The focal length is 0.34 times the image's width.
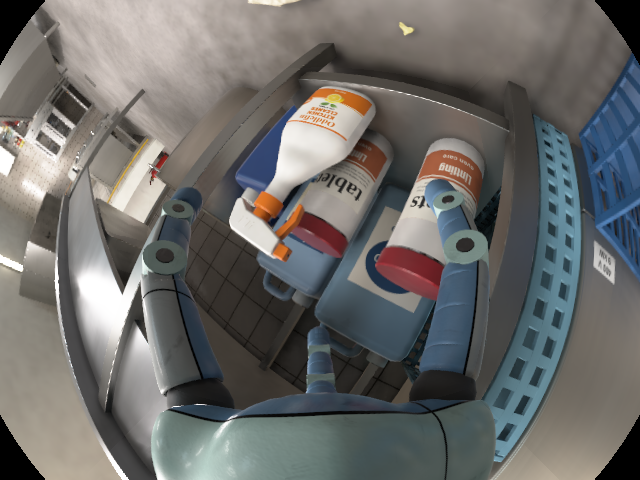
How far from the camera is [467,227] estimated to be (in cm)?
7.3

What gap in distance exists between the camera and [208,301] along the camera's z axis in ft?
3.36

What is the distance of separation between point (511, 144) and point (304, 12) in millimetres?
430

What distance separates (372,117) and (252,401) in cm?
78.7

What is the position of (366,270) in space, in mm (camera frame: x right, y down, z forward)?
(85, 56, 392)

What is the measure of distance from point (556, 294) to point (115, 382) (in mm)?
624

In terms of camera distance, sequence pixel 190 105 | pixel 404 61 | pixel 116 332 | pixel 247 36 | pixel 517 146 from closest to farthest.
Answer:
pixel 517 146 → pixel 116 332 → pixel 404 61 → pixel 247 36 → pixel 190 105

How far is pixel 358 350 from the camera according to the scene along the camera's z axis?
40.8 centimetres

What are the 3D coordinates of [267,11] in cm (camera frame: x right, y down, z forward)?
(-11.3, -49.1, 27.8)

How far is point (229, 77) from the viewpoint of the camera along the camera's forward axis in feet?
1.81

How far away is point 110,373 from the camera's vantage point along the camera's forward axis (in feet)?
0.61

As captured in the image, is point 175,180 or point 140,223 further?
point 140,223

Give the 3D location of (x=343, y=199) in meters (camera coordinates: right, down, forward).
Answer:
(0.034, -0.059, 0.313)

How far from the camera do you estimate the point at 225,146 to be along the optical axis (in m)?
0.26

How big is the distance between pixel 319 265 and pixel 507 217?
0.34 meters

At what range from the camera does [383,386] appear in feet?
2.33

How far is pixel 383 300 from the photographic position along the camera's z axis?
0.37m

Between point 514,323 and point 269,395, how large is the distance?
0.77 m

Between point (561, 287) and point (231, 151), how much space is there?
0.48m

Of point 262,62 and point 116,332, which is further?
point 262,62

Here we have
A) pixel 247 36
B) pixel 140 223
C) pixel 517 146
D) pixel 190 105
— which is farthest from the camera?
pixel 140 223

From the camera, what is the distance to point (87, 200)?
476 millimetres
